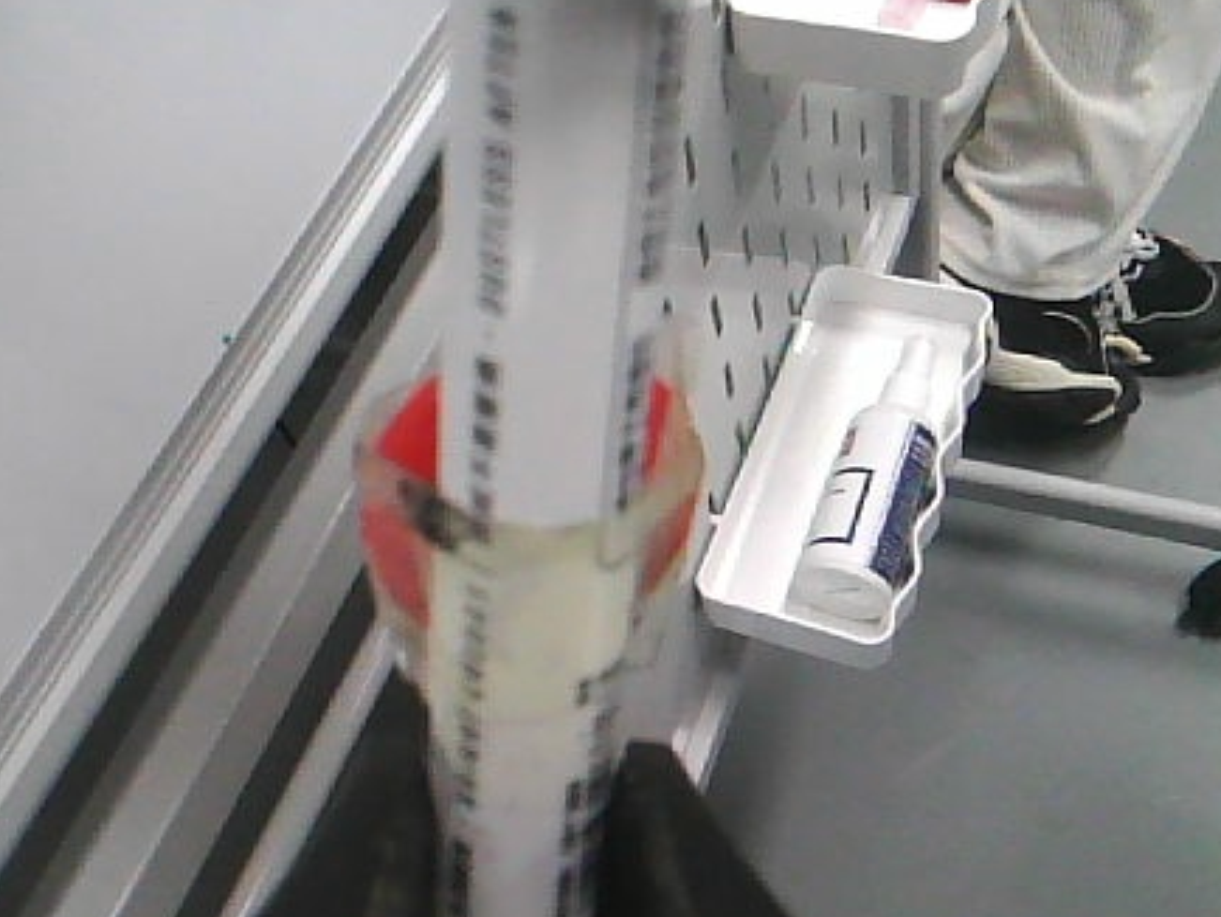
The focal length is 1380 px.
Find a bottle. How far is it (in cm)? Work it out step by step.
Position in the image: (862, 552)
Endpoints: (836, 464), (932, 496)
Span in the image = √((932 - 836)² + (496 - 464)²) = 101 px
Actual span ≈ 4.3 cm
Distance from the camera = focal length × actual span / span in the image = 1380 × 4.3 / 101 = 58.8 cm
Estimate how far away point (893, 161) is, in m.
0.809
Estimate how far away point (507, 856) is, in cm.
10.6
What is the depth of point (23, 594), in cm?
22.7
